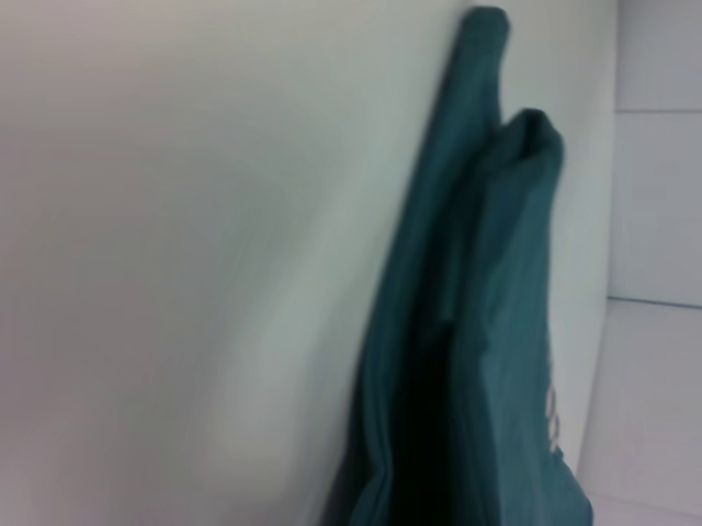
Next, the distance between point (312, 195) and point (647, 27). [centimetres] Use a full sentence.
Measured point to point, point (312, 195) and point (647, 27) are 84.3 centimetres apart.
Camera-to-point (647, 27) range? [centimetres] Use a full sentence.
Seen from the camera, point (647, 27) lies at a depth of 85.7 centimetres.
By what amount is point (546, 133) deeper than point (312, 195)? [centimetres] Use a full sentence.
Measured from the camera, point (546, 133) sits behind point (312, 195) by 11.9 centimetres.
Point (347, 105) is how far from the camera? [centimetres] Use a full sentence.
Point (347, 105) sits 18.2 centimetres from the camera.
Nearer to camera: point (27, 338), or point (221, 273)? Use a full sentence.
Between point (221, 273) and point (27, 338), the nearer to the camera turns out to be point (27, 338).
